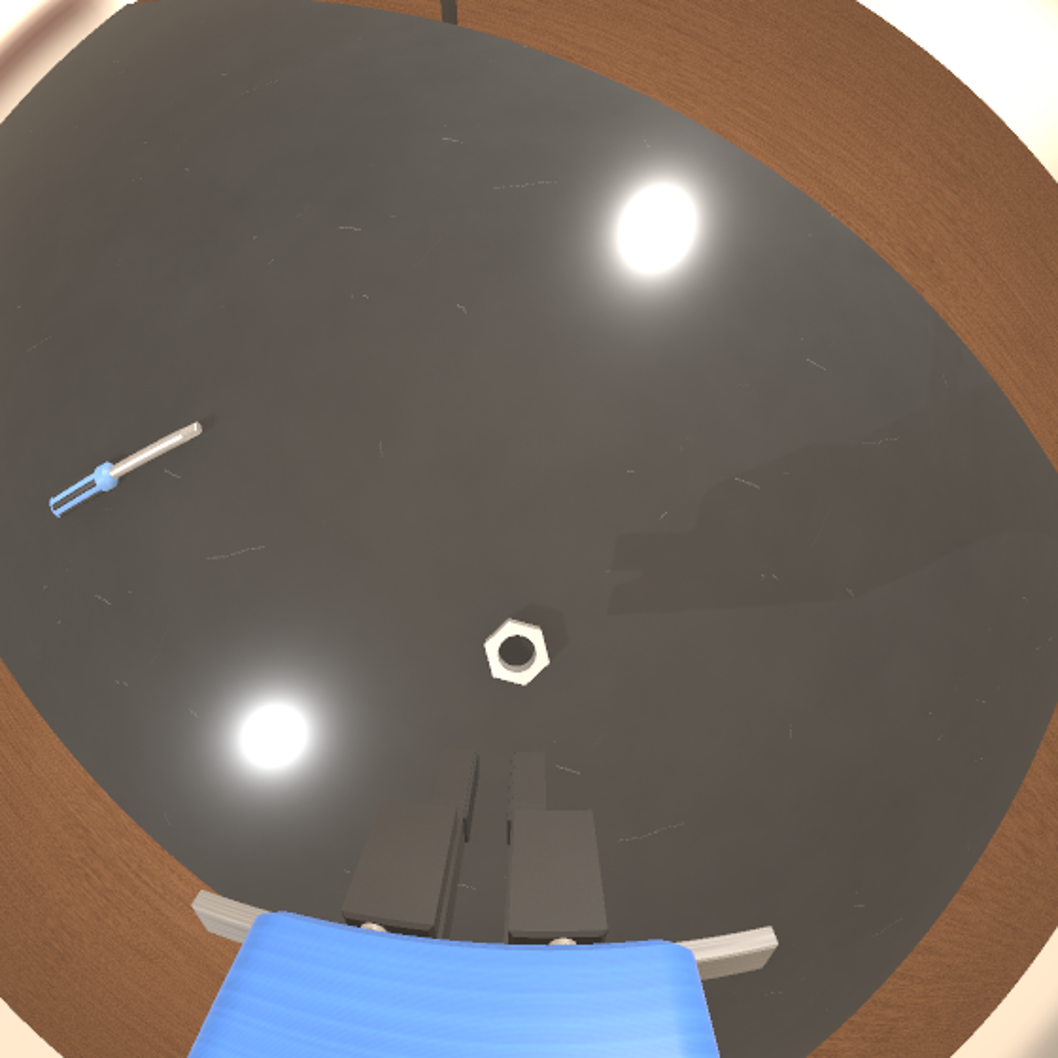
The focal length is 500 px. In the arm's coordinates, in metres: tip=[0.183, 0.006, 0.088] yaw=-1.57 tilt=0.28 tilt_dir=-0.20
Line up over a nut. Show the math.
Nut: pixel (516, 671)
Going straight down, the gripper lands at: (497, 694)
Offset right in the picture ~ 0.008 m
Offset up in the picture ~ 0.014 m
Picture right, in the arm's axes = (cos(yaw), sin(yaw)) = (cos(-1.57), sin(-1.57)) = (0.001, -1.000)
Picture up, in the arm's axes = (-sin(yaw), cos(yaw)) = (1.000, 0.001)
Move = offset right * picture right + offset up * picture up = 0.008 * (0.001, -1.000) + 0.014 * (1.000, 0.001) = (0.014, -0.008) m
Goal = tip + move = (0.183, 0.006) + (0.014, -0.008) = (0.197, -0.002) m
Distance to move = sqrt(0.014**2 + (-0.008)**2) = 0.016 m
Already lined up (within 0.02 m)? 0.016 < 0.02, so yes
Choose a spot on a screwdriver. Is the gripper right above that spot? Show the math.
Screwdriver: pixel (112, 475)
Going straight down, the gripper lands at: (497, 694)
Offset right in the picture ~ -0.221 m
Offset up in the picture ~ 0.101 m
Picture right, in the arm's axes = (cos(yaw), sin(yaw)) = (cos(-1.57), sin(-1.57)) = (0.001, -1.000)
Picture up, in the arm's axes = (-sin(yaw), cos(yaw)) = (1.000, 0.001)
Move = offset right * picture right + offset up * picture up = -0.221 * (0.001, -1.000) + 0.101 * (1.000, 0.001) = (0.101, 0.221) m
Goal = tip + move = (0.183, 0.006) + (0.101, 0.221) = (0.284, 0.227) m
Distance to move = sqrt(0.101**2 + 0.221**2) = 0.243 m
Lined up (within 0.02 m)? 0.243 >= 0.02, so no
